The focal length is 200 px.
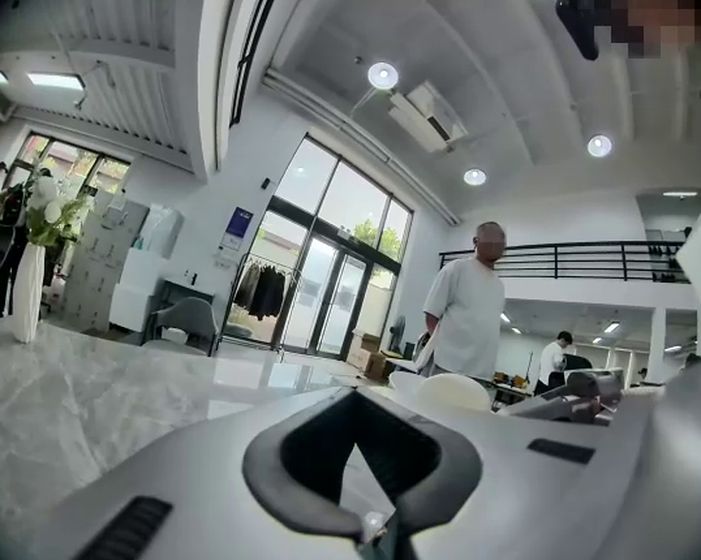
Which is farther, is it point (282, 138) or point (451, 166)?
point (451, 166)

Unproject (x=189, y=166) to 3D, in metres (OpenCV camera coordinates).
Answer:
(-2.558, -1.868, 2.436)

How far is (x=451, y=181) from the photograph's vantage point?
5.373 m

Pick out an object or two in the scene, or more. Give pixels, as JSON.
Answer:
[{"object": "plate", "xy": [446, 391]}]

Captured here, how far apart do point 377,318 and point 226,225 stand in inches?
148.84

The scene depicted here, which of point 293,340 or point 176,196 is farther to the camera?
point 293,340

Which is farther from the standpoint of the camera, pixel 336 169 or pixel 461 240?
pixel 461 240

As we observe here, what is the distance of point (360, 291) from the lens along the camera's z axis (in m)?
4.588

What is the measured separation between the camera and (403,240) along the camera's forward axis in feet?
17.505

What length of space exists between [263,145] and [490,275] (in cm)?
409.2

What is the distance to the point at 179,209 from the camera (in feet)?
7.996

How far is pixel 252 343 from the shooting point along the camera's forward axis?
3268mm

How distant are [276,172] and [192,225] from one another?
5.725 ft

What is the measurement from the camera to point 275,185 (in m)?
3.314

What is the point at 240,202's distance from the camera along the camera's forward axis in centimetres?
296.6

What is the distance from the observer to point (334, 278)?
4.247 meters

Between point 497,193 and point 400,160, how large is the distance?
3.020 metres

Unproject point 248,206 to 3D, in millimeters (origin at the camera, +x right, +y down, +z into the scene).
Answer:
(-1710, -1255, 3038)
